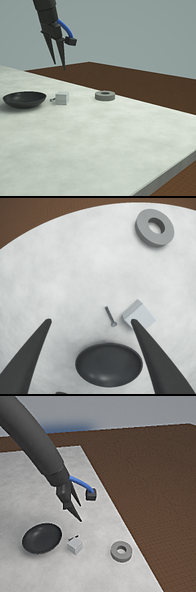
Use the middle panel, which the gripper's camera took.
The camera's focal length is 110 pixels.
**The cube at (138, 314) or the bowl at (109, 364), farther from camera?
[a] the cube [b] the bowl**
b

**How far off is the bowl at (109, 364) from the cube at (138, 314)?
[a] 9 inches [b] 4 inches [c] 6 inches**
c

**What's the range from the camera to the bolt at (110, 317)?
[a] 7 inches [b] 4 inches**
a

**depth from camera for the spot at (190, 256)
[a] 42 inches [b] 6 inches [c] 22 inches [d] 11 inches**
b

**what's the real distance the spot at (190, 256) to the bolt at (110, 317)
[a] 8 inches [b] 15 inches [c] 4 inches [d] 2 inches**
a

**Tell me how far into the scene the spot at (95, 245) sits, measured from the camera.
[a] 7 inches [b] 3 inches**
a

